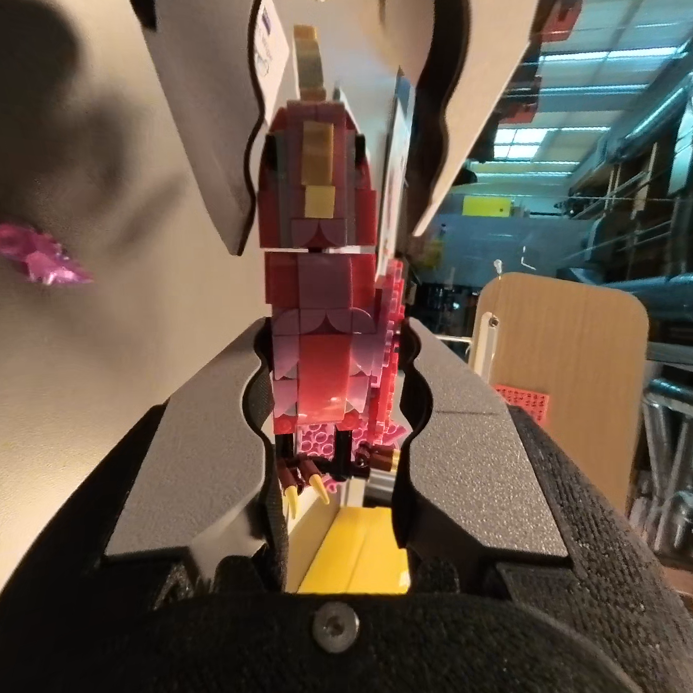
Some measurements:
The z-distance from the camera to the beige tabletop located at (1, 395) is 10.2 cm.
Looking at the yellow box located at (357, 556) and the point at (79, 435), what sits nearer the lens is the point at (79, 435).
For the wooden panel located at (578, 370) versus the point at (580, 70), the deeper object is the point at (580, 70).
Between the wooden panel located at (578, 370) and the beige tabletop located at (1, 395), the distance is 58.9 cm.
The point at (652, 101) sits 488.8 cm from the camera.
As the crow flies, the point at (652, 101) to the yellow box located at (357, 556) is 660.8 cm.
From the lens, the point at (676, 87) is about 417.0 cm away.
